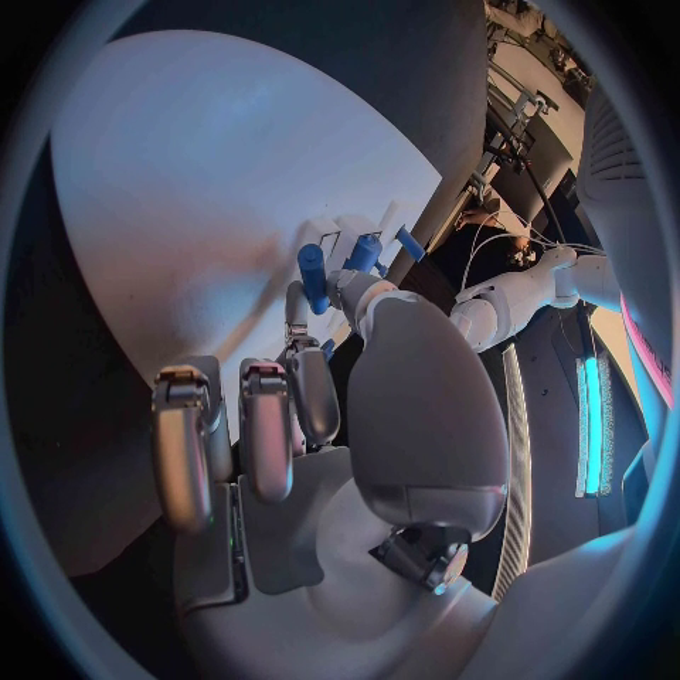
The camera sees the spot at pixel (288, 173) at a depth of 74 millimeters.
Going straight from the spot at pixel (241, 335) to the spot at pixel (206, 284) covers 53 millimeters.
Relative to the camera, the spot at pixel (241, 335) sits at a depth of 126 millimeters.
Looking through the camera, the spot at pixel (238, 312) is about 109 millimeters away.
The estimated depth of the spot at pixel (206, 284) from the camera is 77 millimeters.
